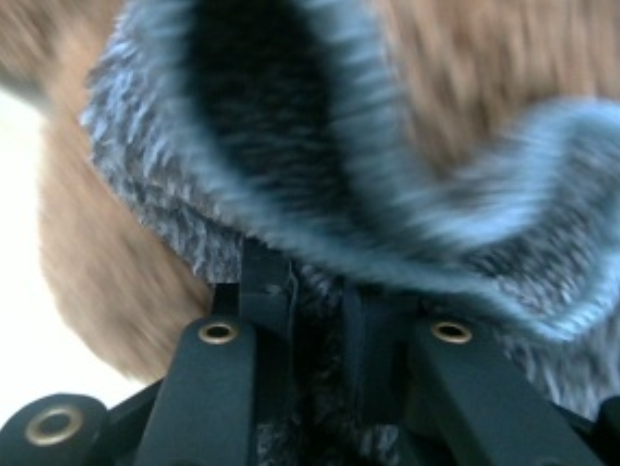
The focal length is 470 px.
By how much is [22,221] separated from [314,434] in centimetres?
13.5

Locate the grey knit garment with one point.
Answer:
(503, 184)

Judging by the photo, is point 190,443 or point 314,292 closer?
point 190,443

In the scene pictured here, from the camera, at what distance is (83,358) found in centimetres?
14.7

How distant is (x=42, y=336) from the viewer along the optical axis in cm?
14.8

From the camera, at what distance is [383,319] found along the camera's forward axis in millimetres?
76

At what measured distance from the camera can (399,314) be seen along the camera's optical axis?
7.6 cm

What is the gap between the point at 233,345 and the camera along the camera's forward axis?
67 millimetres

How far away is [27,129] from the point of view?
0.18 metres

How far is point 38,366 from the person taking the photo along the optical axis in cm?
14.4

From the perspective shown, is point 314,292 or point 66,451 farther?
point 314,292

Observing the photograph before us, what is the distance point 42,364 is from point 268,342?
0.11 metres

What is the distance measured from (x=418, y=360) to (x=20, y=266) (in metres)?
0.15

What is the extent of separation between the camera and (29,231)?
162 millimetres

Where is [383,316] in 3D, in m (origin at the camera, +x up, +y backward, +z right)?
(-0.013, -0.076, 0.011)

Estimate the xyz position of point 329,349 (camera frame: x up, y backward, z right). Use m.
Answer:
(-0.022, -0.090, 0.003)
